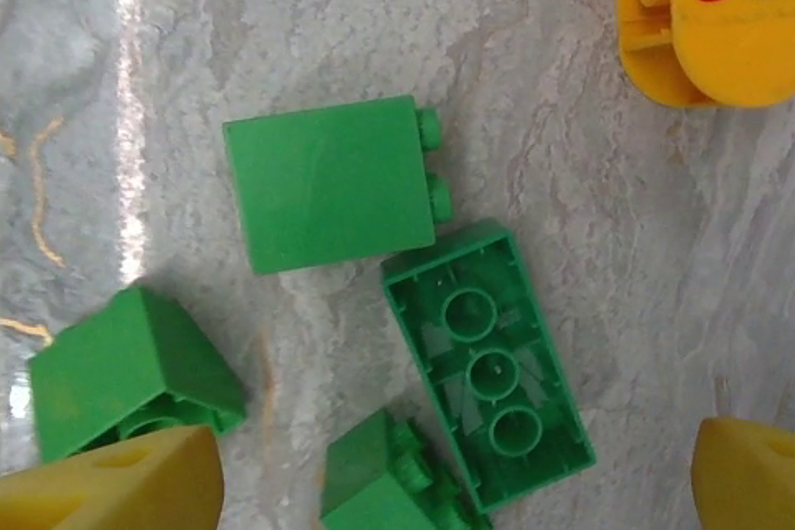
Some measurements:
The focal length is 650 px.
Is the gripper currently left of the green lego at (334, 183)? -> No.
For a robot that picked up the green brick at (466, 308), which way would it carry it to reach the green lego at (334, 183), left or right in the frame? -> left
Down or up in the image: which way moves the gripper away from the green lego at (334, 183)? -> down
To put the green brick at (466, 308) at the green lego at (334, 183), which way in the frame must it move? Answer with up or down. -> up
